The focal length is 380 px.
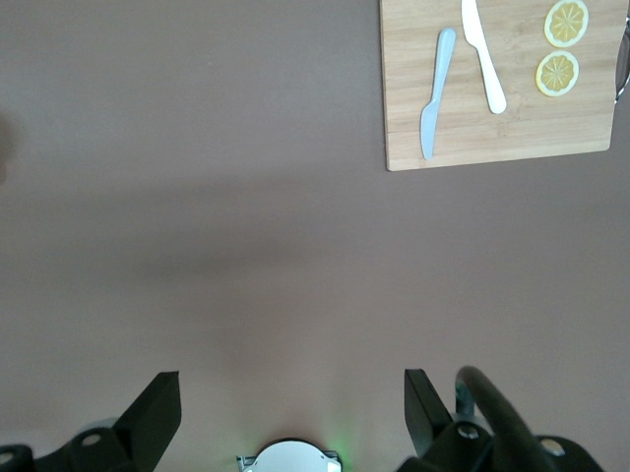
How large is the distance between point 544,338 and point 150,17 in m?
0.800

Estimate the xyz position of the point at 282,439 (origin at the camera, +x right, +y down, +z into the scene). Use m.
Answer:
(-0.065, 0.375, 0.704)

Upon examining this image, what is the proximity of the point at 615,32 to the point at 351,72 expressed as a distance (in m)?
0.370

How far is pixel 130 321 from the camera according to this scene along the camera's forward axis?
2.059ft

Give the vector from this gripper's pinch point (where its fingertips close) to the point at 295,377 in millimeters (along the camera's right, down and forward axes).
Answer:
(-27, 186, 504)

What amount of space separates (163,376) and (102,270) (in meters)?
0.537

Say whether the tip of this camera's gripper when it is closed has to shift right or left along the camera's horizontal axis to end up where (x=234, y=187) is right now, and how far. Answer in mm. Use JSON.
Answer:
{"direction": "left", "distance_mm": 113}

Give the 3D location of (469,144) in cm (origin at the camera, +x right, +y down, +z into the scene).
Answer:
(22.3, -13.7, 55.7)

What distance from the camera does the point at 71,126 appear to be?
21.27 inches

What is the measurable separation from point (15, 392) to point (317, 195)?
0.629 meters

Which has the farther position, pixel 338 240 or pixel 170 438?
pixel 338 240

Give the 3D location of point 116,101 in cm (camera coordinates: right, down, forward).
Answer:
(-28.3, -19.2, 53.4)

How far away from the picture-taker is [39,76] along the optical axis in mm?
521

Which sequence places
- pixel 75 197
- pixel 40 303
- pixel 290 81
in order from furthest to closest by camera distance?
pixel 40 303, pixel 75 197, pixel 290 81

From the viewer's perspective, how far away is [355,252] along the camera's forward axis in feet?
1.993

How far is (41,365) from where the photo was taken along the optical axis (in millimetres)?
645

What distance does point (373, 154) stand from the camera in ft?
1.858

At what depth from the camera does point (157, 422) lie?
127 mm

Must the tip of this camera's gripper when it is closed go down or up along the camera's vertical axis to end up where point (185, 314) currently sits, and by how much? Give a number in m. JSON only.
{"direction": "down", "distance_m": 0.067}

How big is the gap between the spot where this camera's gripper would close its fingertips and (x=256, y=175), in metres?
0.440

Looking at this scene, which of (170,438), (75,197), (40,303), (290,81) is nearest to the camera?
(170,438)

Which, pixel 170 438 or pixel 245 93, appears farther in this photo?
pixel 245 93

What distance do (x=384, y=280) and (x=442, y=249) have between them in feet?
0.347

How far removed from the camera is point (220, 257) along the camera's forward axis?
60.2 cm

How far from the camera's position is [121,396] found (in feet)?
2.189

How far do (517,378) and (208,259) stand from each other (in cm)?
58.5

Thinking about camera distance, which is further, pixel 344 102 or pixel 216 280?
pixel 216 280
